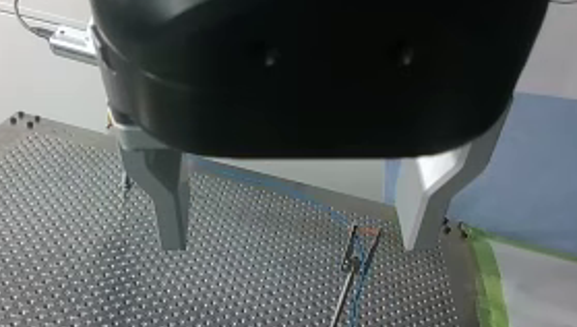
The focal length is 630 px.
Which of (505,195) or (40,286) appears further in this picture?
(505,195)

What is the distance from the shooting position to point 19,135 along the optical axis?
1.038 meters

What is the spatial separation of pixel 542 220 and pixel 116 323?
2.889 ft

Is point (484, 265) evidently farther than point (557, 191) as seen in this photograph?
No

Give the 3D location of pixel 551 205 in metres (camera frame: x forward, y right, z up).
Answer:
(1.276, 0.516, -0.085)

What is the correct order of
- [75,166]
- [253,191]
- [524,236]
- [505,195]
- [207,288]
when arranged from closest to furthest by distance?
[207,288] < [75,166] < [253,191] < [524,236] < [505,195]

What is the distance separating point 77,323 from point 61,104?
103.6 centimetres

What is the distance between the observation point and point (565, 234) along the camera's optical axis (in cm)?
122.2

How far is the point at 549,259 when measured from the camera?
1101 mm

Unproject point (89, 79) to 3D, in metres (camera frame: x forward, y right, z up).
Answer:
(1.570, -0.498, 0.210)

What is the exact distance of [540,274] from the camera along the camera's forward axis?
1.050m

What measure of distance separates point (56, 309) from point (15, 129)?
46.5 centimetres

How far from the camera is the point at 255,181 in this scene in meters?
1.092

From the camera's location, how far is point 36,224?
0.832 metres

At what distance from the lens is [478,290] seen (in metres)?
0.950

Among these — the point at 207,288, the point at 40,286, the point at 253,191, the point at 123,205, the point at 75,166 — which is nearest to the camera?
the point at 40,286

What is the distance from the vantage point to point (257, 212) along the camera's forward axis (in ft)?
3.286

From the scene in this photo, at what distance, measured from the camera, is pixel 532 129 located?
4.718 feet

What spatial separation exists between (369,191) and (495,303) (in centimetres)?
54.6

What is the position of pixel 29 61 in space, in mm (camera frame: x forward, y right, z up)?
(1555, -643, 255)

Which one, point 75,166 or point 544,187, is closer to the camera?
point 75,166

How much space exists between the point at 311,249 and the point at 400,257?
0.480ft

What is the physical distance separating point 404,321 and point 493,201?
1.707 feet
